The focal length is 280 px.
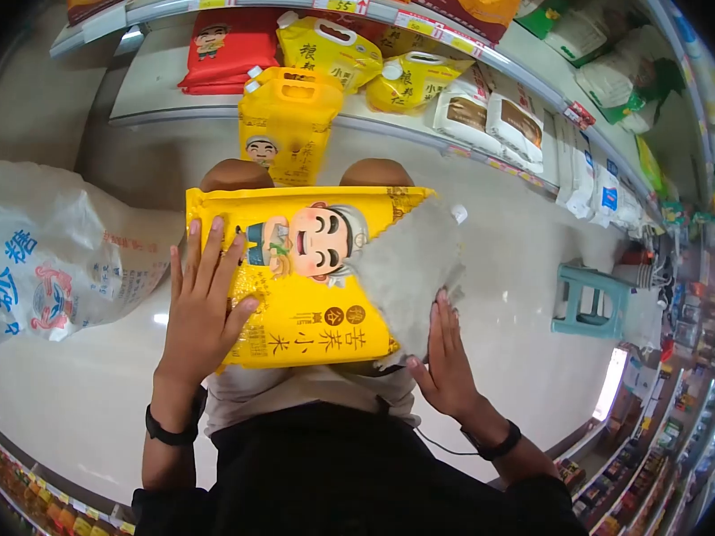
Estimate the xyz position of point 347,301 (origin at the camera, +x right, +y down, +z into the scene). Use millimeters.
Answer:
(-13, 40, 333)

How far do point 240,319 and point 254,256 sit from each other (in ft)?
0.244

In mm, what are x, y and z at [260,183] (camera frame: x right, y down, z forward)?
(-128, -114, 338)

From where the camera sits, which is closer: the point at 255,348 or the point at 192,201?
the point at 192,201

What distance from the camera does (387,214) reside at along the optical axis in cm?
32.5

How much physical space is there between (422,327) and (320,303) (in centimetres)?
14.0

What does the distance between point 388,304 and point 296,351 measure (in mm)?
131

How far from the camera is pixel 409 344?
0.355 m

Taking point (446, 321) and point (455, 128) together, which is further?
point (455, 128)

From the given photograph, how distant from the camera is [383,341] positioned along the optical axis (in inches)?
13.93

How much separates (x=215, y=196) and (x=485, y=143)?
825 mm

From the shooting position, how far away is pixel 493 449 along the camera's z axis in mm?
316

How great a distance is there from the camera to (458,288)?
0.407 metres

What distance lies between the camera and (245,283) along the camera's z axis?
0.302m

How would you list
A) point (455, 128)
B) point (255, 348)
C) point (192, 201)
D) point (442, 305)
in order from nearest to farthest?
point (192, 201)
point (255, 348)
point (442, 305)
point (455, 128)

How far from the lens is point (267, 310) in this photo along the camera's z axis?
314 millimetres

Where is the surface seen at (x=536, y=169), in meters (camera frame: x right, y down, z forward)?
(0.708, -0.399, 0.871)

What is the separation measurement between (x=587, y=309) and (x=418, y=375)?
5.770 ft

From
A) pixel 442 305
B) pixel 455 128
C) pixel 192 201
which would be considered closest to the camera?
pixel 192 201

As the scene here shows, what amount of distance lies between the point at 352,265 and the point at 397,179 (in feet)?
0.513

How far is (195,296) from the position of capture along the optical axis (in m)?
0.270

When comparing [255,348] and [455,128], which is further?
[455,128]

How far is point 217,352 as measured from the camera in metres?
0.270
